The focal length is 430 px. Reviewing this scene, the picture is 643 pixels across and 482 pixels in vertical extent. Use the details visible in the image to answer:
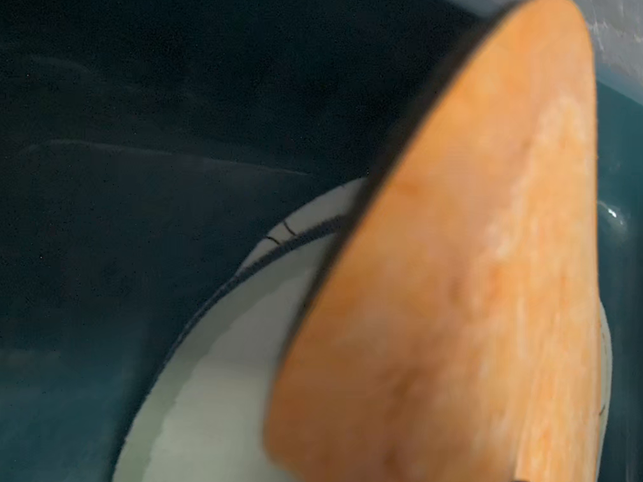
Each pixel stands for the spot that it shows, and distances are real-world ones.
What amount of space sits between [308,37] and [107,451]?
0.401ft

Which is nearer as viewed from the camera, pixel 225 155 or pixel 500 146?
pixel 500 146

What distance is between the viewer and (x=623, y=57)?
0.28 meters

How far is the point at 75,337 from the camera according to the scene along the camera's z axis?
0.13m

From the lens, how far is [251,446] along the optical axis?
0.12 m

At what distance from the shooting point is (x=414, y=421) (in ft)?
0.23

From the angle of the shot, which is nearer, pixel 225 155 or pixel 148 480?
pixel 148 480

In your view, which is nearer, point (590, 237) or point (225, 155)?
point (590, 237)

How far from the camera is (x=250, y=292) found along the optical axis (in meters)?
0.13

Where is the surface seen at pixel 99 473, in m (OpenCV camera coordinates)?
(-0.061, 0.062, 0.134)

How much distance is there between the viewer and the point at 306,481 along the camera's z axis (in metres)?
0.07

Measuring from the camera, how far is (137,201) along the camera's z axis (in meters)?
0.14

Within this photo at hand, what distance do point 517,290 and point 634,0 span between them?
13.20 inches

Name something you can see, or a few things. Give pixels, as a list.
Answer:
- textured orange coaster (458, 319)

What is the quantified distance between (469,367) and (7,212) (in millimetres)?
123

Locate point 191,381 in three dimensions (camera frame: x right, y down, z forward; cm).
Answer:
(-3.3, 3.5, 12.2)

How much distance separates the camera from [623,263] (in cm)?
23.7

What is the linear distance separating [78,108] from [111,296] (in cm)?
5.0
